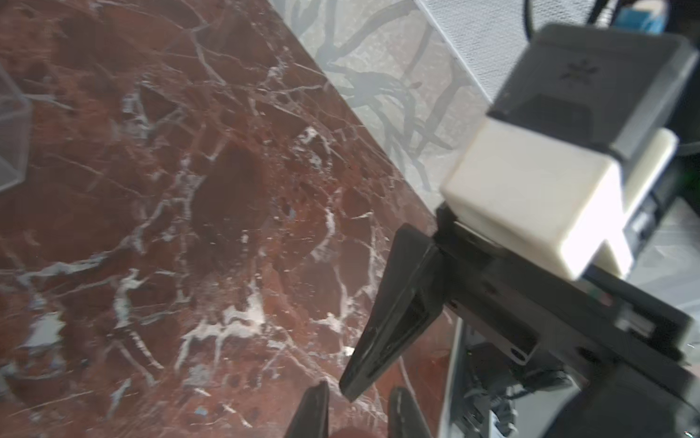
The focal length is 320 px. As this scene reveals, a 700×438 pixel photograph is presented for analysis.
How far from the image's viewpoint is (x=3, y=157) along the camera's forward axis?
0.23m

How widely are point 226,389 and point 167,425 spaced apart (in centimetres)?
4.4

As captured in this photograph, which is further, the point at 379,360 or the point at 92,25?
the point at 92,25

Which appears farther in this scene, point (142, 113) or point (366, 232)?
point (366, 232)

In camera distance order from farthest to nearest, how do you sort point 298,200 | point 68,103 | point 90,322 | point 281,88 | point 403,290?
point 281,88 > point 298,200 > point 68,103 > point 90,322 > point 403,290

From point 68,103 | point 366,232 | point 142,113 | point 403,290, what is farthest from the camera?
point 366,232

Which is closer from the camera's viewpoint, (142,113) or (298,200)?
(142,113)

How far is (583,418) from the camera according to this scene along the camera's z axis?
0.10 meters

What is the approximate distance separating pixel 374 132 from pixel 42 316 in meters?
0.64

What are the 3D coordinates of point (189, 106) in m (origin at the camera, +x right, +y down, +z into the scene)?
(-0.181, -0.119, 0.367)

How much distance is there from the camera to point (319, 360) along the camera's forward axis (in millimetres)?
317

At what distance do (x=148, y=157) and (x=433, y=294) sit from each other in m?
0.28

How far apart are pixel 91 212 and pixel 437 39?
1.992 feet

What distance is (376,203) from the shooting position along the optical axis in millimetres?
540

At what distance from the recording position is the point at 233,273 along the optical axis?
301 mm

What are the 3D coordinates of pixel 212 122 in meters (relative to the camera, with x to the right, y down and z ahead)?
(-0.160, -0.104, 0.376)

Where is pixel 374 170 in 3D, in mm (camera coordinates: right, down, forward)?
(47, -84, 590)

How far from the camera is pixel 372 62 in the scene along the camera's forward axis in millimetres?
674

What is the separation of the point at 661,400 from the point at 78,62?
44.4 cm

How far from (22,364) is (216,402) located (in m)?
0.12

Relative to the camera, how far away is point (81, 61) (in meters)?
0.30

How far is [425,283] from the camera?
5.99 inches

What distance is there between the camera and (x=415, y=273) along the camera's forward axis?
14.3 cm
